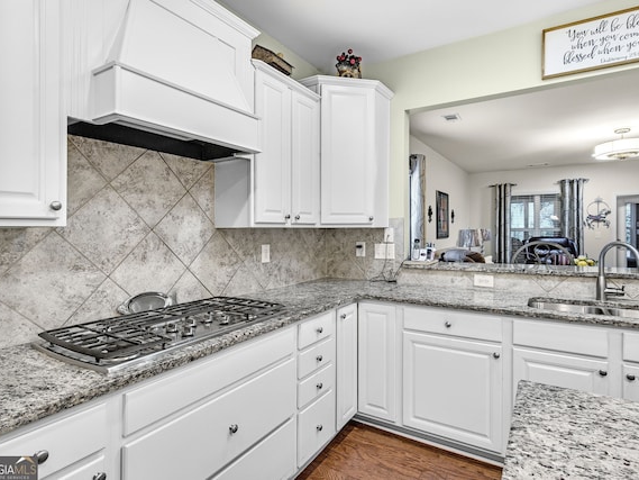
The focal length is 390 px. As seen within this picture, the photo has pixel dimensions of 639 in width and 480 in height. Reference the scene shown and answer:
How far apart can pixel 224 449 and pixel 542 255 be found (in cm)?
600

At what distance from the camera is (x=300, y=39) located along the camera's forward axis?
2.71 metres

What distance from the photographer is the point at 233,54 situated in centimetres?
190

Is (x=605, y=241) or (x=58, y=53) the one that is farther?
(x=605, y=241)

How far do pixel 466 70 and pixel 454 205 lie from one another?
5173mm

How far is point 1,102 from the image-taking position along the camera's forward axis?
43.8 inches

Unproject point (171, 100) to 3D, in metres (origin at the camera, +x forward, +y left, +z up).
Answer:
(1.49, 0.56, 0.53)

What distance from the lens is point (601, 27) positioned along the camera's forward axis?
224 centimetres

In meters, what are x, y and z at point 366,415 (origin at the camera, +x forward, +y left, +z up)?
(2.47, -0.30, -1.11)

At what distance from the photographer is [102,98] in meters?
1.33

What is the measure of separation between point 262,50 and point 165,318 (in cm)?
157

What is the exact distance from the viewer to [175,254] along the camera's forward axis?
2032mm

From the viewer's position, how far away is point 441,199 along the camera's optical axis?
6747 millimetres

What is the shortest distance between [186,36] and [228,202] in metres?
0.85

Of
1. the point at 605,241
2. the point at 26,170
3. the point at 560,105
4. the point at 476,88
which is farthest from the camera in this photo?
the point at 605,241

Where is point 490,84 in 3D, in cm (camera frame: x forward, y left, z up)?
(261, -115, 105)

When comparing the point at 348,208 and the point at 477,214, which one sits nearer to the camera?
the point at 348,208

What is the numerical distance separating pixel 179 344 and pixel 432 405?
5.13 feet

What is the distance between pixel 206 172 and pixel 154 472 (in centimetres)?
149

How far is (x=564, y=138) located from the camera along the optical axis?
5.51 metres

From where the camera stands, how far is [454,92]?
8.99ft

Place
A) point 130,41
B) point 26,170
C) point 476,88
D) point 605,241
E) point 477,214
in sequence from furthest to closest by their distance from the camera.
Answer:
point 477,214
point 605,241
point 476,88
point 130,41
point 26,170

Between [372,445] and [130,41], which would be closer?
[130,41]
